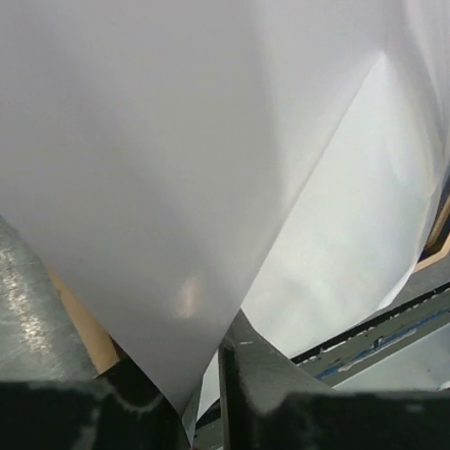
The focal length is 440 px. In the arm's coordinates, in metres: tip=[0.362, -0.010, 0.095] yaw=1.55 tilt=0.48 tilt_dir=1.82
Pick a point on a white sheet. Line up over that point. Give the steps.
White sheet: at (181, 163)
Spot straight below the gripper: (125, 175)
Gap right in the image ≈ 0.029 m
Gap up in the image ≈ -0.002 m
Image right, in the arm's axes = (cos(yaw), sin(yaw)) = (cos(1.55), sin(1.55)) = (0.021, 1.000)
Image up, in the arm's axes = (-sin(yaw), cos(yaw)) = (-1.000, 0.021)
Move = gap right × image right + gap up × image up = 0.029 × (0.021, 1.000) + (-0.002) × (-1.000, 0.021) = (0.003, 0.029) m
Goal = tip + move = (0.362, -0.010) + (0.003, 0.029) = (0.365, 0.019) m
Distance to move = √(0.003² + 0.029²) = 0.029 m
Already lined up (within 0.02 m)? 0.029 ≥ 0.02, so no
